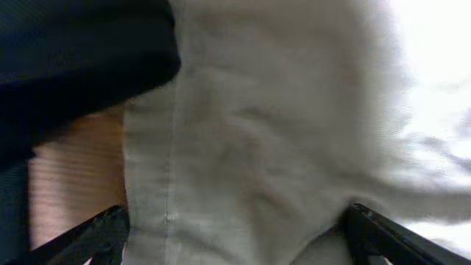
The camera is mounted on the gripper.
Q: State whether the grey garment located at column 293, row 128 appears left or right of the gripper. Reply in plain English.
A: To line up with the grey garment located at column 293, row 128, the gripper must shift right.
Q: If we only count the gripper's forward direction, how far is the grey garment located at column 293, row 128 from the fingertips, in centimeters? Reply in plain English.
A: Ignoring sideways offset, the grey garment located at column 293, row 128 is ahead of the fingertips along the approach axis by 2.1cm.
Q: Homework: given the wrist camera view, must the robot's hand move up or down to point directly at the grey garment located at column 293, row 128? Reply in plain English.
A: Going by the hand-eye camera, the hand must shift toward the grey garment located at column 293, row 128 up.
